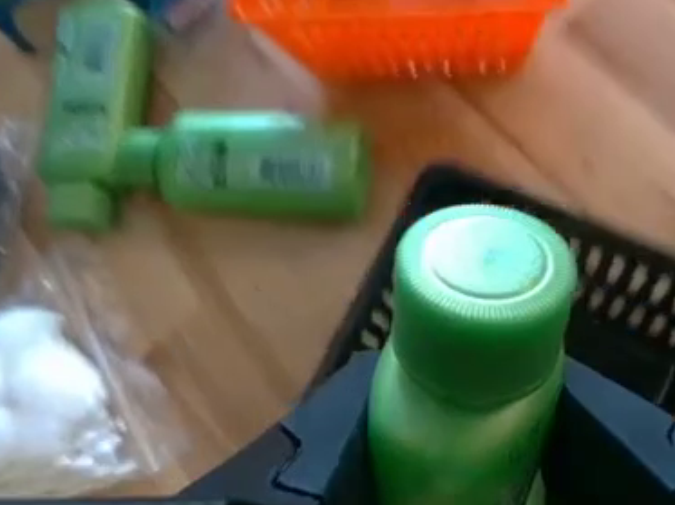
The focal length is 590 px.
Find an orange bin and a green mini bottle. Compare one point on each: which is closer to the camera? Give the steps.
Orange bin: at (379, 9), depth ≈ 18.7 cm
Green mini bottle: at (100, 80), depth ≈ 23.6 cm
Compare the depths: 18.7 < 23.6
Closer: orange bin
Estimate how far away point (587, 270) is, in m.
0.180
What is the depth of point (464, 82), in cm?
23.9
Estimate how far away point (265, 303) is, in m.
0.228
